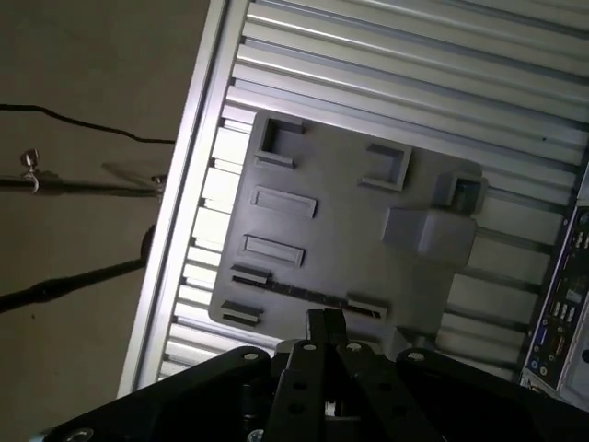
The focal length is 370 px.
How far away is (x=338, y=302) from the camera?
13.40 inches

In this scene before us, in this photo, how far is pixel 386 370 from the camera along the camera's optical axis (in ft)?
0.330

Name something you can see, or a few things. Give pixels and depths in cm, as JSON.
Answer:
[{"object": "slatted counter", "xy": [414, 55], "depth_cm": 33.5}, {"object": "grey tray", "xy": [350, 212], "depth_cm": 33.8}]

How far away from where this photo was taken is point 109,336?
1.174 metres

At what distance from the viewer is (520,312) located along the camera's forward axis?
13.59 inches

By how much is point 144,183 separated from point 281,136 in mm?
923

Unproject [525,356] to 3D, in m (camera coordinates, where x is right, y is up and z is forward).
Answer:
(0.216, -0.123, 0.337)

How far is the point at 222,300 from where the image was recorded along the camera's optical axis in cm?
34.5

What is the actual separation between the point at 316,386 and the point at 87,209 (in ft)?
4.118

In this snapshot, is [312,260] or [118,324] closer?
[312,260]

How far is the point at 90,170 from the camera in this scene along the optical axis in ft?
3.754

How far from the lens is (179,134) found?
0.348 m

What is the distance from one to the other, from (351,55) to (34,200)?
3.984 ft

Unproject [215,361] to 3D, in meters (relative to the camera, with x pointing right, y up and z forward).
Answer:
(-0.023, -0.040, 0.107)

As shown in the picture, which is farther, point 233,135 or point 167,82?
point 167,82

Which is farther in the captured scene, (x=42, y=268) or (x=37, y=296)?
(x=42, y=268)

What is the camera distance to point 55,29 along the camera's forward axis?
1129mm

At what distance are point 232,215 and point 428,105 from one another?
21.0 centimetres
